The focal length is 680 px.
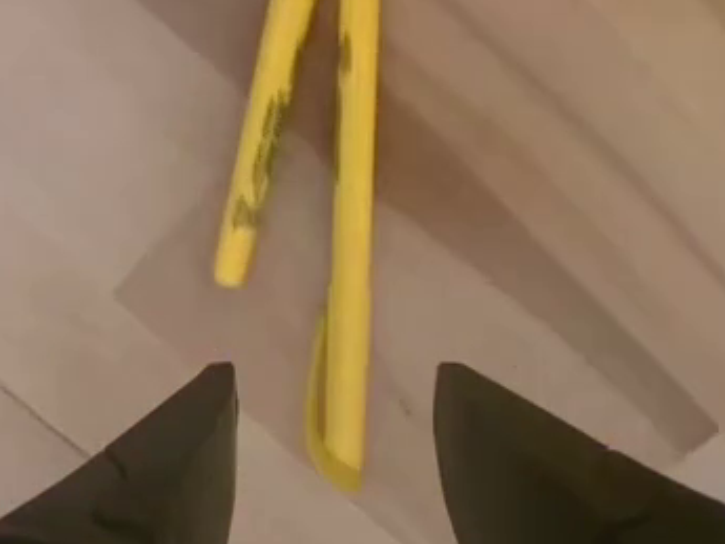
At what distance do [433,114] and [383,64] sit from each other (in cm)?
1.8

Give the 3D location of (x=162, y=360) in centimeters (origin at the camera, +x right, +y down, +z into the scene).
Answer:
(-5.9, 2.6, 19.3)

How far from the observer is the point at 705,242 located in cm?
19.1

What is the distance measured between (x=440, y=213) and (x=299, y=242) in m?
0.04

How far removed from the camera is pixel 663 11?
17.3cm

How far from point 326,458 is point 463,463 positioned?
0.365 ft

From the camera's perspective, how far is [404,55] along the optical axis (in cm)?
17.2

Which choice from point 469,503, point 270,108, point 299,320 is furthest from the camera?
point 299,320

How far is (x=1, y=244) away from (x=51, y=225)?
0.054 feet

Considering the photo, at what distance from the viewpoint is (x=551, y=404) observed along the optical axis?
7.99 inches

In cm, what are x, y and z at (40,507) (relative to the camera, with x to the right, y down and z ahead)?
(-2.9, 2.2, 5.9)

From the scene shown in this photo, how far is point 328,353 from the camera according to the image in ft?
0.62

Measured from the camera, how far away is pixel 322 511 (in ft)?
0.69

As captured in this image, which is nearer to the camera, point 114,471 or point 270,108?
point 114,471

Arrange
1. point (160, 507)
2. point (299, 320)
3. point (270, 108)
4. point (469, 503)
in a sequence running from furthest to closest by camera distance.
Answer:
point (299, 320) → point (270, 108) → point (469, 503) → point (160, 507)

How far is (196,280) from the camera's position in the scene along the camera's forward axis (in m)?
0.19

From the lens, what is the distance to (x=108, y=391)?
0.20m

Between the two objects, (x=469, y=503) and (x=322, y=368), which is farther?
(x=322, y=368)

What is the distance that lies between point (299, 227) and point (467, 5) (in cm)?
6.9

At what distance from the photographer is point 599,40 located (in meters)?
0.17

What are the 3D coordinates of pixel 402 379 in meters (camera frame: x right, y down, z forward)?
(0.011, 0.031, 0.199)

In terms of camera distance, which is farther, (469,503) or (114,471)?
(469,503)

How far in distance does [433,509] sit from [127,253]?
4.74 inches
